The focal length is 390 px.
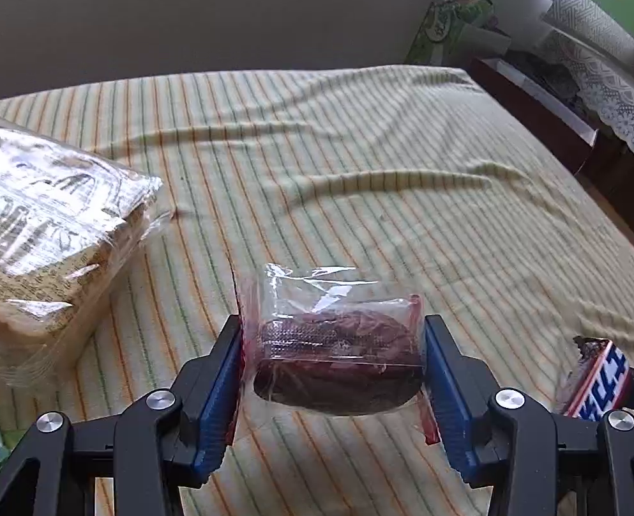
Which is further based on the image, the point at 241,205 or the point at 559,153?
the point at 559,153

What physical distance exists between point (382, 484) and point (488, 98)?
0.38 meters

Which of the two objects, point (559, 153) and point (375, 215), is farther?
point (559, 153)

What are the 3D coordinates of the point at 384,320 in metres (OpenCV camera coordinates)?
(0.019, 0.018, 0.112)

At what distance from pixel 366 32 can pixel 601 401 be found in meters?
0.80

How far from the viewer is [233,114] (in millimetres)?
227

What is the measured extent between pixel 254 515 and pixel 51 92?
10.19 inches

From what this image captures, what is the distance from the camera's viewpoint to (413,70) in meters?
0.33

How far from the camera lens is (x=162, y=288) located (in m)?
0.15

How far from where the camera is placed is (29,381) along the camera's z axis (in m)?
0.10

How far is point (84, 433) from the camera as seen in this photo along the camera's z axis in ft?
0.23

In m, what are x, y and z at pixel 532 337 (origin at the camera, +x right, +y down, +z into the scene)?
(0.112, 0.044, 0.181)

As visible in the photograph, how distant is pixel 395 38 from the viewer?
29.74 inches

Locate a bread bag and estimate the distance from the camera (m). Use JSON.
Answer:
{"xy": [24, 233], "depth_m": 0.105}

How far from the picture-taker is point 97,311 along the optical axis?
13.2 cm

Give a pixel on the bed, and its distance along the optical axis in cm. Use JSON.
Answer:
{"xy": [343, 156], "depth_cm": 23.1}

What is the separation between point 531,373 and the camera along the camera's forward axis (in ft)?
0.55

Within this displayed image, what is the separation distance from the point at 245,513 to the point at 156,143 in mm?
179

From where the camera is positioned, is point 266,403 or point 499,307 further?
point 499,307
